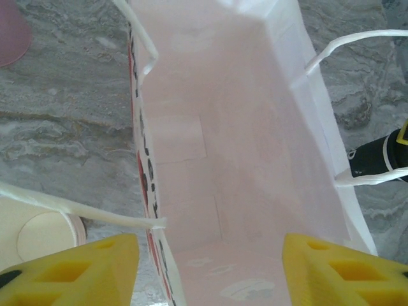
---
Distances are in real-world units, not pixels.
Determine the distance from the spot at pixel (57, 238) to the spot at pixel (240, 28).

~11.3 inches

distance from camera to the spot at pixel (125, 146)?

~14.7 inches

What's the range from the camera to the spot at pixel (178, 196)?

~15.0 inches

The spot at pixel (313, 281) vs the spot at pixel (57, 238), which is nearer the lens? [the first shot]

the spot at pixel (313, 281)

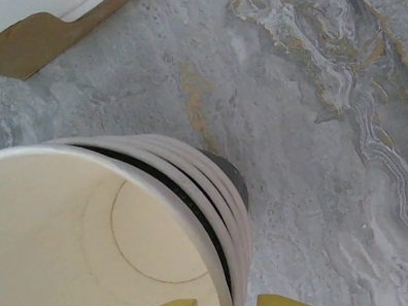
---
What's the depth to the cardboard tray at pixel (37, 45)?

~10.2 inches

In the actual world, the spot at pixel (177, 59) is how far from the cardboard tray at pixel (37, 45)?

~3.5 inches

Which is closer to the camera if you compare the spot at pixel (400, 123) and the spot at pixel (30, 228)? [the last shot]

the spot at pixel (30, 228)

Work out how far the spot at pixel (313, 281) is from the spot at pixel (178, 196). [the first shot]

~12.7 inches

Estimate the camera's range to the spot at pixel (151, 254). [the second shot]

~7.4 inches

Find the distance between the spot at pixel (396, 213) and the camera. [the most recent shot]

~9.7 inches

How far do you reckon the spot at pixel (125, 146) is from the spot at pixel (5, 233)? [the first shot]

~6.8 inches

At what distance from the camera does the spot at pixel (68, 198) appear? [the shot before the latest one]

~13.2 inches

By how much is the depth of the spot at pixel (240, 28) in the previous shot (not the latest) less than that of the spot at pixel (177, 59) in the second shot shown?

2.2 inches

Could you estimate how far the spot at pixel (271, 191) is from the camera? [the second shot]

~10.3 inches

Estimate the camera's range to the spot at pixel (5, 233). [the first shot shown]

~9.9 inches

